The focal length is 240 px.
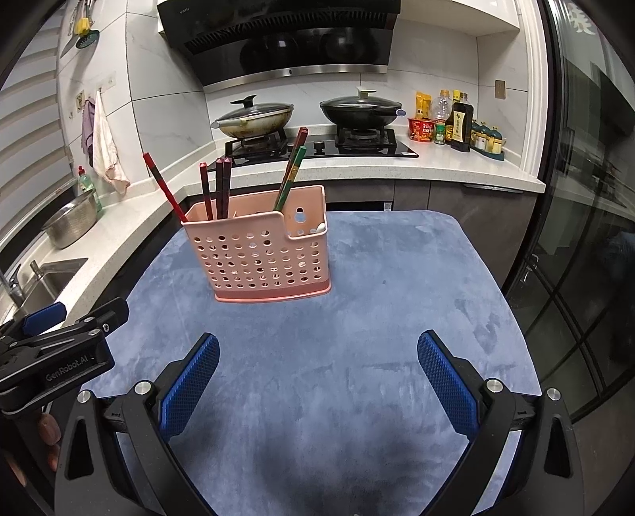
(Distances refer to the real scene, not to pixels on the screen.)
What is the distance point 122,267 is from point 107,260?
0.055 metres

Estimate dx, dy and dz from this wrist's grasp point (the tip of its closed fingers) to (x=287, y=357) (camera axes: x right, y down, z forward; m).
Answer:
(-0.040, 0.076, 0.160)

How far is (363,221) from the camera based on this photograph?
0.515m

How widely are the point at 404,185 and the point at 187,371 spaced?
75.3cm

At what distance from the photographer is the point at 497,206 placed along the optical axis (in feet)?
2.316

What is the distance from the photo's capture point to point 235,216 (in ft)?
1.099

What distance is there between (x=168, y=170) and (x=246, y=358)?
83.4 cm

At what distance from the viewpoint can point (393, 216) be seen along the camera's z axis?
0.522 metres

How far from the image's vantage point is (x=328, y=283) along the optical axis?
366mm

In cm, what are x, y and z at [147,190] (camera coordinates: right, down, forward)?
(-61.7, -27.3, 69.3)

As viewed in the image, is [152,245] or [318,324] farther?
[152,245]

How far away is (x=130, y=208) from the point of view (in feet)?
2.027

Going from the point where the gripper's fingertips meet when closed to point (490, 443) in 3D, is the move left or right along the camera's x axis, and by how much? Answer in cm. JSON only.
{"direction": "right", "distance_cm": 4.1}

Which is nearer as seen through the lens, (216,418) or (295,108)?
(216,418)

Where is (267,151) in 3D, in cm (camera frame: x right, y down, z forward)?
(-19.8, -43.7, 84.9)

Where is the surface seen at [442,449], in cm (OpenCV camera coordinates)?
(12.8, 19.0, 17.9)

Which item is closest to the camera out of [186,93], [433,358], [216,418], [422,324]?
[433,358]

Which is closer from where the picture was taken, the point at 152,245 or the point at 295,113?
the point at 152,245

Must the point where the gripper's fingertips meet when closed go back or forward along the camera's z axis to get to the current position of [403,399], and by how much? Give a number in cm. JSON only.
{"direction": "forward", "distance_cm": 10.4}

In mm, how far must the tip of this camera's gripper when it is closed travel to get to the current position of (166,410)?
88

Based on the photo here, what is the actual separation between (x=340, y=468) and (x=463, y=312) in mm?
267

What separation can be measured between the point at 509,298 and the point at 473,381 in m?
1.370

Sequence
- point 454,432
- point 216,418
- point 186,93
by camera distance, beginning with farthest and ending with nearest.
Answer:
1. point 186,93
2. point 216,418
3. point 454,432

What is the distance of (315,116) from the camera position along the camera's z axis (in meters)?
1.055

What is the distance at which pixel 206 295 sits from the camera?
1.252 feet

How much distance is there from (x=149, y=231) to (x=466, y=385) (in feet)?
2.315

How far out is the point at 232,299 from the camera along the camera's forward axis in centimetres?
36.6
